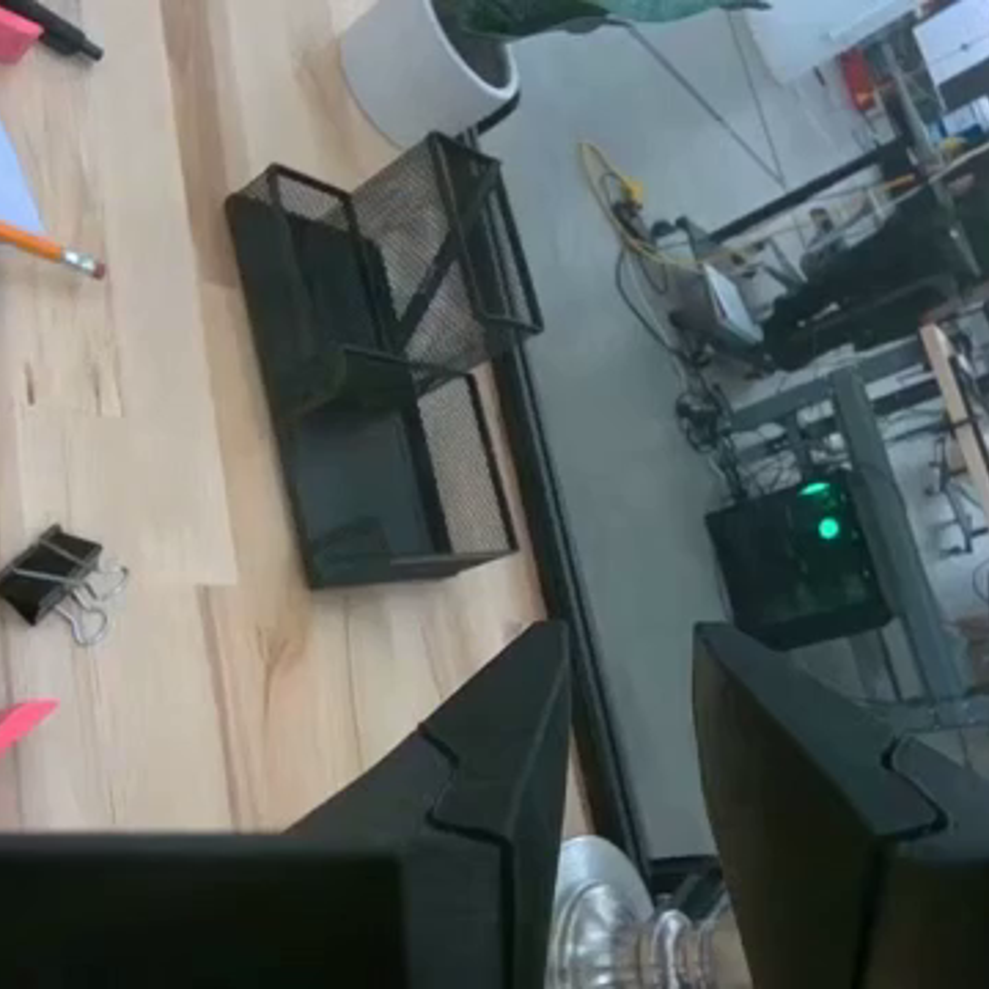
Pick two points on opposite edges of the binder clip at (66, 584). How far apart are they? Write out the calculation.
Real span ≈ 3.7 cm
Edge pixels: (14, 560), (106, 603)
Span in the image = sqrt((106 - 14)^2 + (603 - 560)^2) = 102 px
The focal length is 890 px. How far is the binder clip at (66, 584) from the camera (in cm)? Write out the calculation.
Distance from the camera = focal length * real span / span in the image = 890 * 3.7 / 102 = 32.3 cm
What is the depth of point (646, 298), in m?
3.178
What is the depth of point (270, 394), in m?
0.430
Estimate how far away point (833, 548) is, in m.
2.801
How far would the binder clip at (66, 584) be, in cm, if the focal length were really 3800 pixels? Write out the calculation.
Distance from the camera = focal length * real span / span in the image = 3800 * 3.7 / 102 = 137.8 cm
